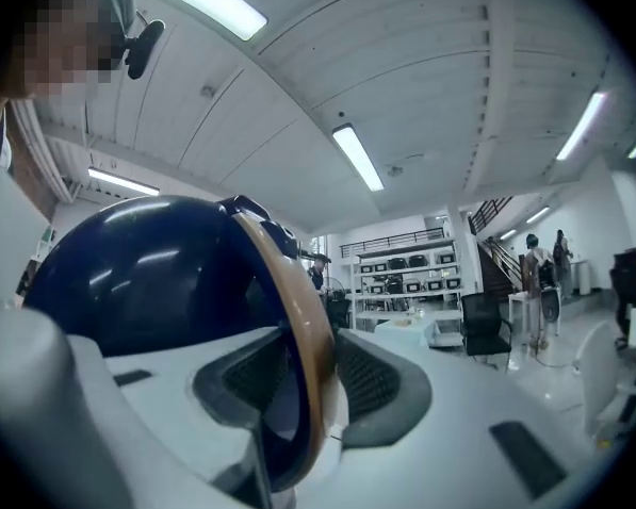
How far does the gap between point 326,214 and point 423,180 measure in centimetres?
204.5

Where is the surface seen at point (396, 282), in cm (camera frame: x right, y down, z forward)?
(141.5, 51.2, 271.4)

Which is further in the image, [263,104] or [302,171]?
[302,171]

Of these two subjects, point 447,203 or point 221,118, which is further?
point 447,203

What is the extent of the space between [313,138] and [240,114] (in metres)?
0.844

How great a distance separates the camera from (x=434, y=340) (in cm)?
177.7

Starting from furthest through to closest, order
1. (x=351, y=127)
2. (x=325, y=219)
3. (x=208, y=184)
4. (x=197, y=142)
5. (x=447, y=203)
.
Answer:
(x=325, y=219) → (x=447, y=203) → (x=208, y=184) → (x=197, y=142) → (x=351, y=127)

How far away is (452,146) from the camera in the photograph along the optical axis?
153.0cm

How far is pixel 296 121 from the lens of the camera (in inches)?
54.41

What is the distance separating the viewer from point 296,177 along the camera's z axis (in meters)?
2.286

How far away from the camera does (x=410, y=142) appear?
62.79 inches

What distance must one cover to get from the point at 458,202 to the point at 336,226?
2.753 meters

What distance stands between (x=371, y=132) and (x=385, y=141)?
0.230 metres

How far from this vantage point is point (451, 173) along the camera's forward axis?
2.035 metres

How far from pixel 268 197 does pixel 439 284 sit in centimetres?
331.8

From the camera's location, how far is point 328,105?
4.019 ft

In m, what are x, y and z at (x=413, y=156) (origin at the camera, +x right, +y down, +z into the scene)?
(1.286, -1.309, 1.762)

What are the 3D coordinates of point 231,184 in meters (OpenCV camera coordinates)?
(-1.412, -1.140, 2.322)

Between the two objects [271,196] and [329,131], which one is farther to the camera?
[271,196]

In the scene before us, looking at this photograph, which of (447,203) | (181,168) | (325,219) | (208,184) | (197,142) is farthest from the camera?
(325,219)

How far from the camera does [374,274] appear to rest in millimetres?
2893

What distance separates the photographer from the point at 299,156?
1869mm

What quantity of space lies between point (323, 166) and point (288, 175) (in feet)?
1.780
